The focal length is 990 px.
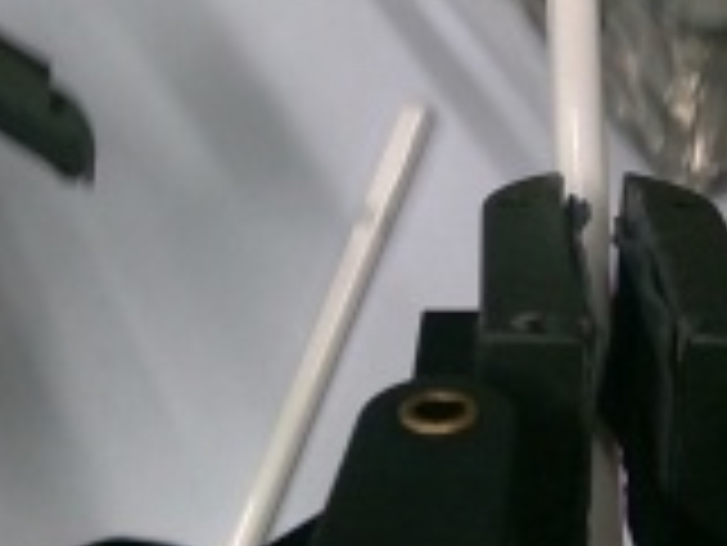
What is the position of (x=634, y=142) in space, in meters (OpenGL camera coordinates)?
(0.066, 0.032, -0.232)

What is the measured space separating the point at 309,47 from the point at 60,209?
79mm

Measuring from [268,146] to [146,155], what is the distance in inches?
1.36

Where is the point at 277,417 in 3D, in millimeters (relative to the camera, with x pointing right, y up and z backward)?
(-19, -33, -237)

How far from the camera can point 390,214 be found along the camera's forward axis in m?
0.247

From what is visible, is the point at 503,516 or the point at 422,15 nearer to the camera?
the point at 503,516

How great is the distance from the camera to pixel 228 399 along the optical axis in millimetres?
243

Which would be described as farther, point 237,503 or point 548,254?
point 237,503

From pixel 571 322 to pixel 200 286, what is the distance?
19.1 cm

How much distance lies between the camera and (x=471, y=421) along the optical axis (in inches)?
2.60

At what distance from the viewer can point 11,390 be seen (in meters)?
0.259

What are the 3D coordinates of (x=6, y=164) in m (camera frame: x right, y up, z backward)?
(-0.097, 0.031, -0.283)

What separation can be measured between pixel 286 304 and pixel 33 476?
7.1 centimetres

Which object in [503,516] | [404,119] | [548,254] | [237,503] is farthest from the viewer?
[404,119]

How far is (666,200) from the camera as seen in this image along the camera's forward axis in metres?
0.089

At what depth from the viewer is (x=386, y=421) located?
0.067 meters

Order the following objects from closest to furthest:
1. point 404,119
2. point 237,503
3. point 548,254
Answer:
point 548,254 → point 237,503 → point 404,119

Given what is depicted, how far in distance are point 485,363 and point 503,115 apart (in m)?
0.184

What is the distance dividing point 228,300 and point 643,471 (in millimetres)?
180

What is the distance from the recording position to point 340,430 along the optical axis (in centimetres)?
23.3

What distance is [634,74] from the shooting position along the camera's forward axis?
200mm

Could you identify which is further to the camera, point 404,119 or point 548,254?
point 404,119

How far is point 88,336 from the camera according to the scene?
259 mm
